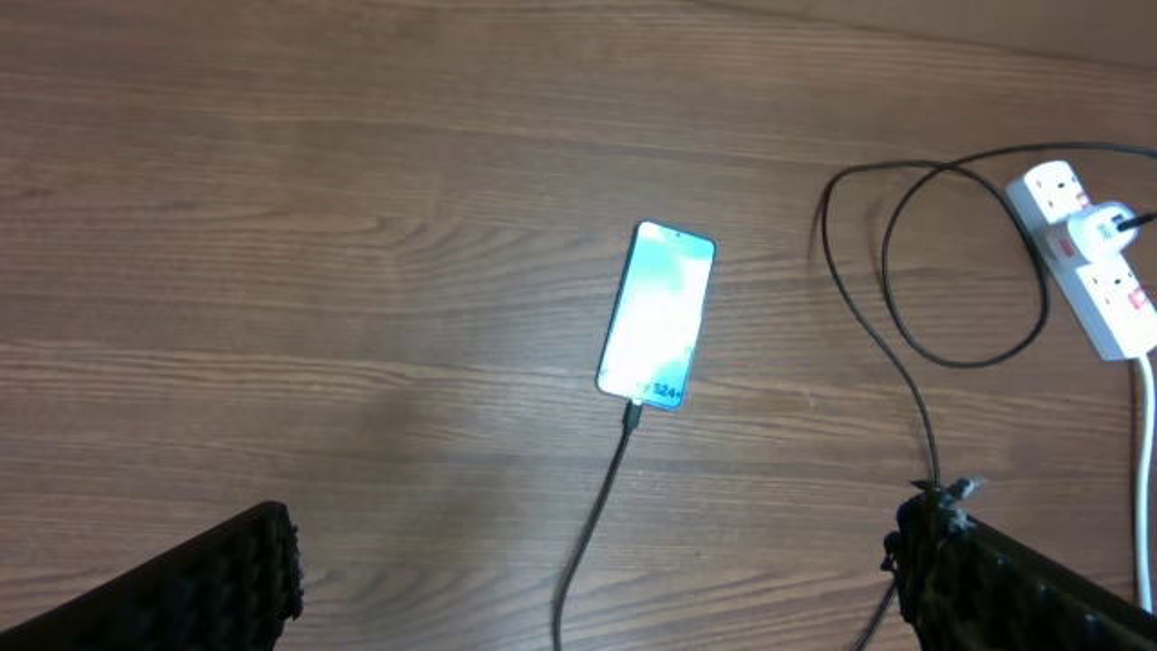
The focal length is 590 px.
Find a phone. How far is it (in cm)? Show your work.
Pixel: (644, 367)
Edge pixels: (636, 400), (680, 232)
Apparent size = √((680 - 636)² + (400 - 232)²) = 174 px
Real size ≈ 15.6 cm
Distance from the camera = focal length × real size / apparent size = 590 × 15.6 / 174 = 52.9 cm
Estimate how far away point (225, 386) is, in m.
0.460
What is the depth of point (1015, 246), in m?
0.592
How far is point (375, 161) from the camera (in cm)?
50.9
